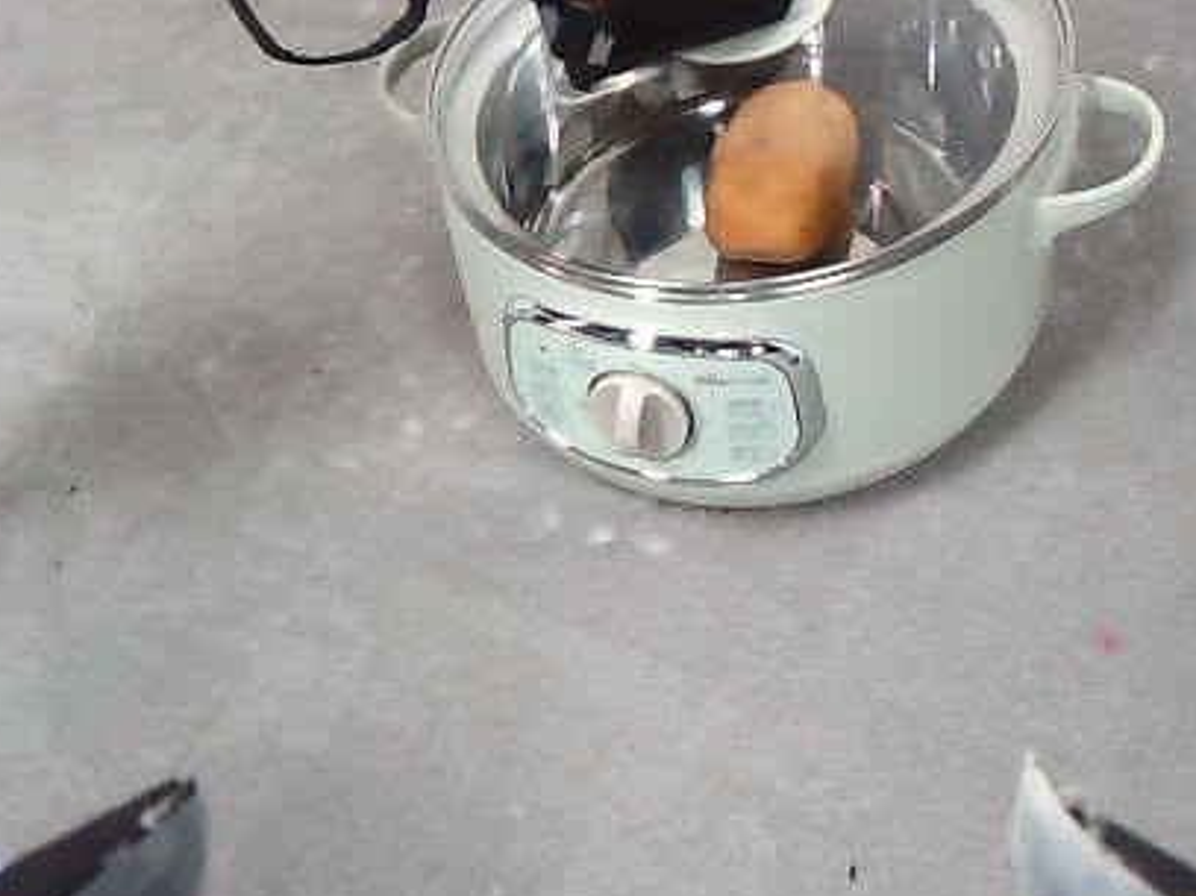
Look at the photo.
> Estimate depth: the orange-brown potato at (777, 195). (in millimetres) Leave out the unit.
517
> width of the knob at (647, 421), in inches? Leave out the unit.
1.5
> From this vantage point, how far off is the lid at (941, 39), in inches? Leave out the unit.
20.5
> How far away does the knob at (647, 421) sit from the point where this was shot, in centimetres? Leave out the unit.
47.0
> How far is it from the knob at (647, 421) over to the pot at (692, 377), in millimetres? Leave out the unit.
26
